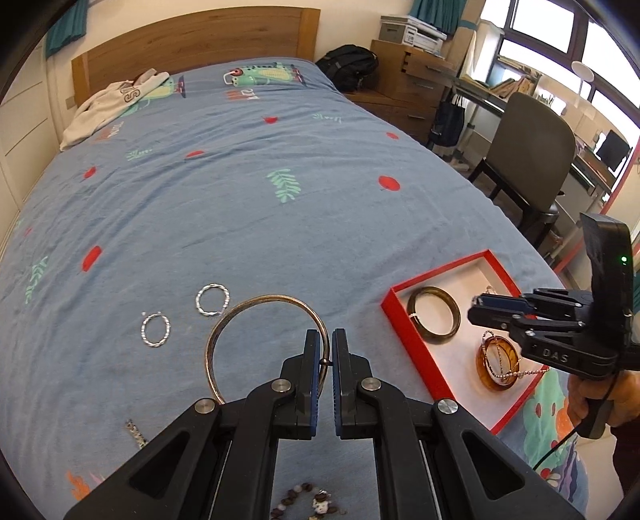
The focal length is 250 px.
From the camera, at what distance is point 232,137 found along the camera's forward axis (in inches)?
19.53

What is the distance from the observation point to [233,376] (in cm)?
21.2

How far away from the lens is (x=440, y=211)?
417mm

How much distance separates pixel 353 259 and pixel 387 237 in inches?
2.94

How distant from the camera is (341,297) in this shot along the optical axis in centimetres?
28.0

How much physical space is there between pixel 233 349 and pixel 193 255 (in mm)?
139

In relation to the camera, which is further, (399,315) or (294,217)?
(294,217)

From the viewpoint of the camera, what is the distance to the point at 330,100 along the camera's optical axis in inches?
31.56

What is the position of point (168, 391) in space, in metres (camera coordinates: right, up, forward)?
(-0.157, -0.119, 0.190)

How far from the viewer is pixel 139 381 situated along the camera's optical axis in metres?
0.187

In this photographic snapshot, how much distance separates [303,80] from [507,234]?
107.4cm

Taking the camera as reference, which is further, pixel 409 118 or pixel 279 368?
pixel 409 118

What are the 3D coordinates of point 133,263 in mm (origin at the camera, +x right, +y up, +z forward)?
(-264, 12, 263)

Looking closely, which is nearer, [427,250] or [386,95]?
[427,250]

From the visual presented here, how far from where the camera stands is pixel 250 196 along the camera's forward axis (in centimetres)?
36.9

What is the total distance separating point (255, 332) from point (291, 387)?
0.176 meters

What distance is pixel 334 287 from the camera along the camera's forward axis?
0.288m
